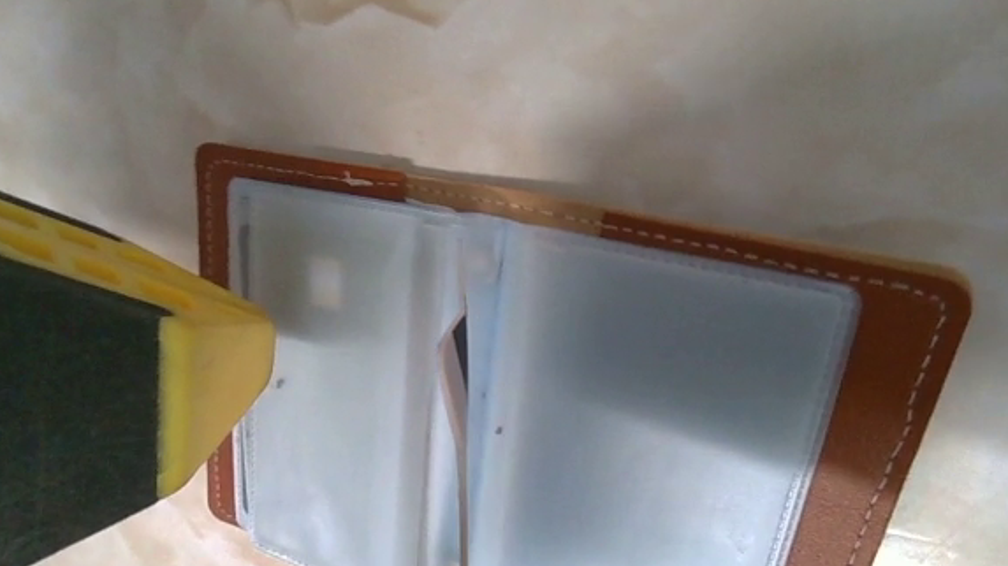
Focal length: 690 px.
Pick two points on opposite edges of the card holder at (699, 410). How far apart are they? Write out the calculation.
True size ≈ 15.9 cm
Opposite edges: (202, 261), (882, 530)
Size in the image = √((882 − 202)² + (530 − 261)²) = 731 px
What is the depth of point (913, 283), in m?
0.11
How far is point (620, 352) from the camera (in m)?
0.13
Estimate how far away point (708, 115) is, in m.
0.12
